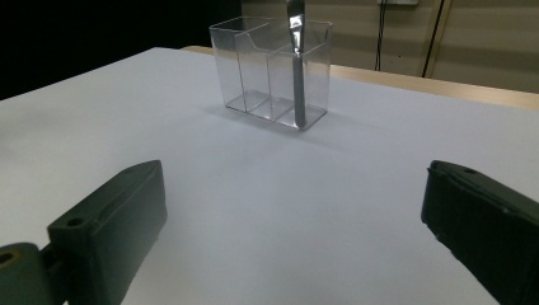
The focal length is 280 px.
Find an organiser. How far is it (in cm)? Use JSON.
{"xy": [270, 70], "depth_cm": 28.3}
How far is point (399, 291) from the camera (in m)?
0.160
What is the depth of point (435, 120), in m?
0.299
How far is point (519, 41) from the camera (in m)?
1.084
